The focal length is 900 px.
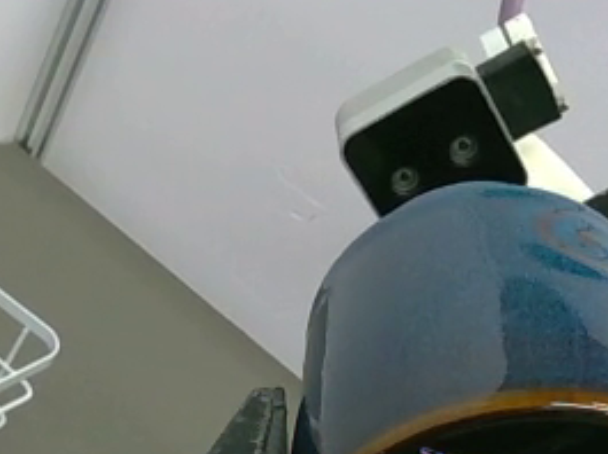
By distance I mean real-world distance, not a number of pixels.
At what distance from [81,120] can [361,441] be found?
97.6 cm

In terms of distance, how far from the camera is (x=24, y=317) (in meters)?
0.558

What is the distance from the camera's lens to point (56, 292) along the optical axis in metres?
0.788

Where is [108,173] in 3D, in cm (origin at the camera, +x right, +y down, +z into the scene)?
(-22.1, -6.0, 102.7)

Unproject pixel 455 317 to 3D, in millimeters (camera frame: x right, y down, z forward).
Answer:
(20, 12, 118)

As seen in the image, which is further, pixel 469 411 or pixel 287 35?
pixel 287 35

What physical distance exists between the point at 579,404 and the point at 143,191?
93.3 centimetres

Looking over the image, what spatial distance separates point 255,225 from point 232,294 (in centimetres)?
8.3

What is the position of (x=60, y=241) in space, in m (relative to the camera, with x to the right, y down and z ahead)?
(-0.233, 0.015, 0.863)

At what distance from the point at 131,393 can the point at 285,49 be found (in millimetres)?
377

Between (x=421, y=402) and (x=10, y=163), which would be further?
(x=10, y=163)

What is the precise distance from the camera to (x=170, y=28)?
0.961 meters

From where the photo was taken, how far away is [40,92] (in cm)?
103.6

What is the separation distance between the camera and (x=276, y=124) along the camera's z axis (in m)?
0.919

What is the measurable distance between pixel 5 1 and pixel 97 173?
0.697 ft

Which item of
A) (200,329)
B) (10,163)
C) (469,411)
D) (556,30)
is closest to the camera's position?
(469,411)

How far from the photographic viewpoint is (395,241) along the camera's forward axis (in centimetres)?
14.2

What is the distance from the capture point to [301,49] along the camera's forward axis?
89.3 centimetres

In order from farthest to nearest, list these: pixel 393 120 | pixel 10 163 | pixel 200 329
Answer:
1. pixel 10 163
2. pixel 200 329
3. pixel 393 120

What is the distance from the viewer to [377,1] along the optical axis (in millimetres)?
850

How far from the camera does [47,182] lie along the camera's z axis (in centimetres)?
95.1

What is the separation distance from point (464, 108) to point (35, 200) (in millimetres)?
737
